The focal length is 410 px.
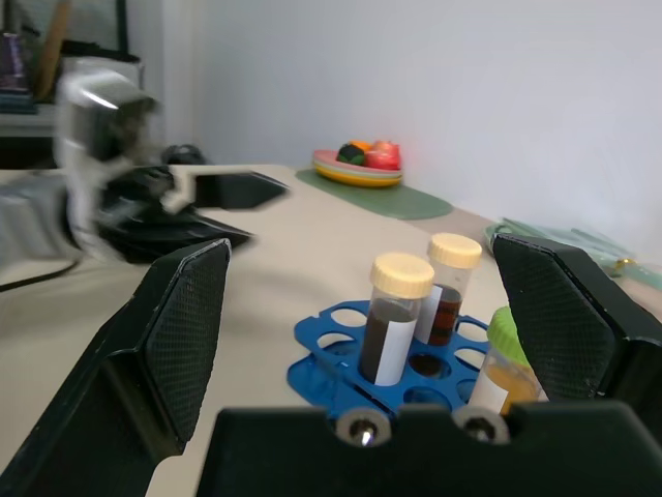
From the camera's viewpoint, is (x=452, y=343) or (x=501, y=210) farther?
(x=501, y=210)

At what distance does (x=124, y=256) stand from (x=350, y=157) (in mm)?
622

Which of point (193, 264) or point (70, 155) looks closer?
point (193, 264)

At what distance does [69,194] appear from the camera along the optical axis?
0.853 feet

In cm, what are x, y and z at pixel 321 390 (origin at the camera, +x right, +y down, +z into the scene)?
(-0.5, 10.1, 28.9)

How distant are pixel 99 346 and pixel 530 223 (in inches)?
29.30

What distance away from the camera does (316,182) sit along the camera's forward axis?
823 mm

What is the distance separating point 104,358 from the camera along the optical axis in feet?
0.196

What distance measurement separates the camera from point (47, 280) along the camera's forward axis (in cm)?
36.2

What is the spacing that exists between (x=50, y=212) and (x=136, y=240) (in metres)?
0.067

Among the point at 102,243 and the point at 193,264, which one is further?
the point at 102,243

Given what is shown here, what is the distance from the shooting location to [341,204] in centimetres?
71.4

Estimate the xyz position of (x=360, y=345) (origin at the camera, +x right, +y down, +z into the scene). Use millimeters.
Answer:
(23, 67, 282)

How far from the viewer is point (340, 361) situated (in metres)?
0.260

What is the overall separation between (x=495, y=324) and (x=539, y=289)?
119 mm

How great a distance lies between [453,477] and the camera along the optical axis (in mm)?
42

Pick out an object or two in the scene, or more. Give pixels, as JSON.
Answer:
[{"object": "rack", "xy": [316, 357]}]

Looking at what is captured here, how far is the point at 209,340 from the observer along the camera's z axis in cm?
8.7
